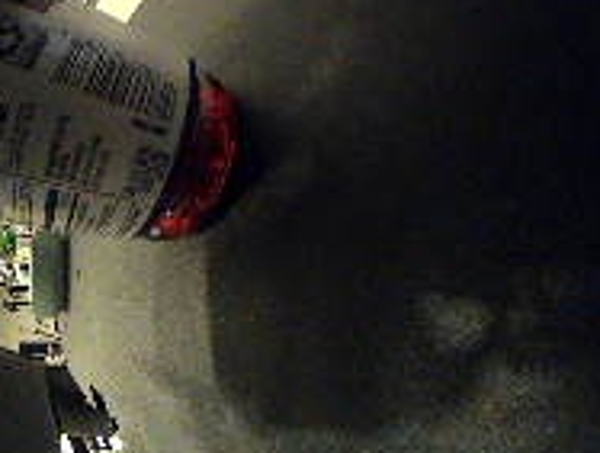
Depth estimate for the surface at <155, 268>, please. The depth is 4in.
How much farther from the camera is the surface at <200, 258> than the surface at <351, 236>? It's 1in farther away.
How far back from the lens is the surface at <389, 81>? Looks like 2in.
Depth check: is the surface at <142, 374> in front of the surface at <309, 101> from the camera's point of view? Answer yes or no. no
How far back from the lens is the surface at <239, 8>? Depth: 4in.
